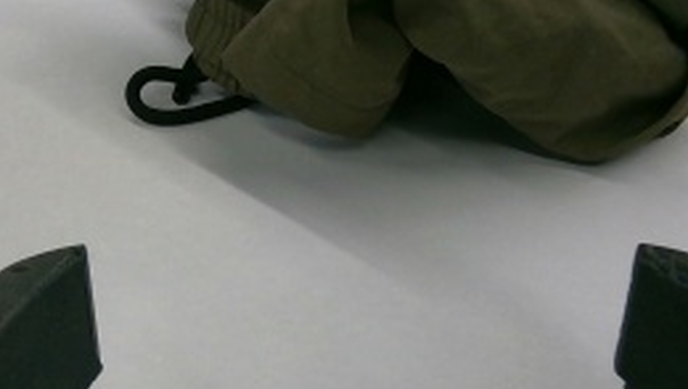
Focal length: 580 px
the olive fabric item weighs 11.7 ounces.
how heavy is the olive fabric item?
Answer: 11.7 ounces
Depth of the black drawstring near (x=170, y=91) from the viewer in cm? Format: JSON
Answer: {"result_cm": 23.0}
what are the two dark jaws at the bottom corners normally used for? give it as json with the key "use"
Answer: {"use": "gripping and picking up objects"}
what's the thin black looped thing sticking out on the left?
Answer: it looks like a cord loop, probably a drawstring.
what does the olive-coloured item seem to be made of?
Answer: woven fabric
